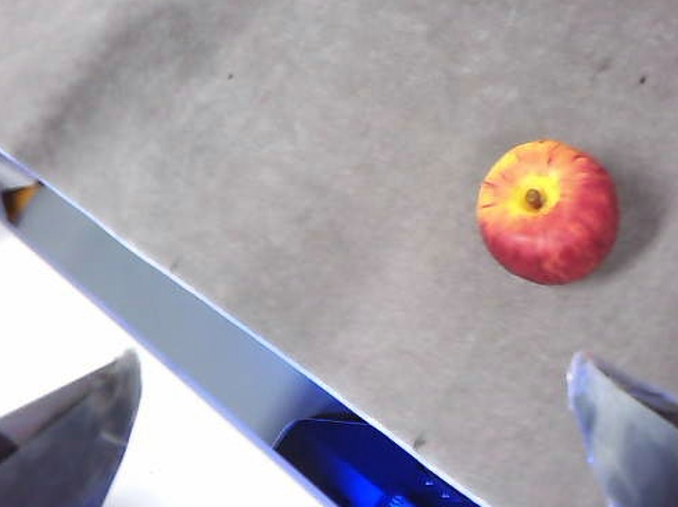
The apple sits 11.9 inches from the camera.
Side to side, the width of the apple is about 2.6 inches.
